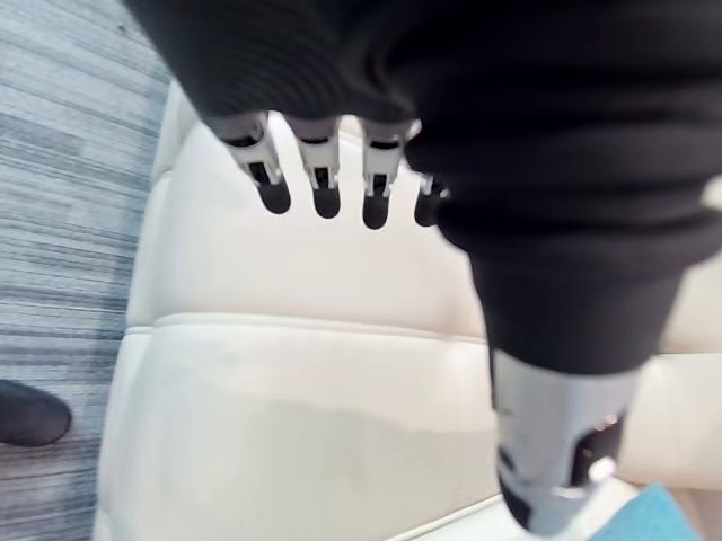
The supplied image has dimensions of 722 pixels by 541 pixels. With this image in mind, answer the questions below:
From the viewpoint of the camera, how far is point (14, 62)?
477 mm

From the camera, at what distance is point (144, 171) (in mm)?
562

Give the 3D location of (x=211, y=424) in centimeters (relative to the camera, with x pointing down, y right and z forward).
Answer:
(9.7, -10.8, 23.3)

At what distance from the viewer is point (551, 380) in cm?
6.0

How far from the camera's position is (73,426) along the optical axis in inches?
18.31

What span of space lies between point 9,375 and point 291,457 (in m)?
0.445

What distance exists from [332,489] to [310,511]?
2.2 centimetres

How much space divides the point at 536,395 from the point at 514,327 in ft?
0.045

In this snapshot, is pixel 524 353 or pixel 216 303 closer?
pixel 524 353

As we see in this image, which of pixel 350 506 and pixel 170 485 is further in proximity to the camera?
pixel 350 506

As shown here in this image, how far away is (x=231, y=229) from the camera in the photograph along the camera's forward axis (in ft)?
0.881

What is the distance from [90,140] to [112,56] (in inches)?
6.11

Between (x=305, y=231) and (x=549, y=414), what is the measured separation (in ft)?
0.841

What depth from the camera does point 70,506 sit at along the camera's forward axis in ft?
1.478

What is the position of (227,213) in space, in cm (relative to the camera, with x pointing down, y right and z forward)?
(-5.4, -11.3, 27.1)

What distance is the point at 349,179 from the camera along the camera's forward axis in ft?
1.082

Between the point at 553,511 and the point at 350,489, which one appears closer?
the point at 553,511

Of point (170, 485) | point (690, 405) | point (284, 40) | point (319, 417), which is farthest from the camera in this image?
point (690, 405)

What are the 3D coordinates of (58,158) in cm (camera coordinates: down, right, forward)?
(-18.2, -45.7, 49.7)

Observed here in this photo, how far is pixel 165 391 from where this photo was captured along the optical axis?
23.4 centimetres

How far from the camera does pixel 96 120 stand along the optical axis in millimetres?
531

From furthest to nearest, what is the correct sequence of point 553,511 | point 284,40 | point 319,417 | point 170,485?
point 319,417 > point 170,485 > point 553,511 > point 284,40

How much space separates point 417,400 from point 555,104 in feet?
1.084
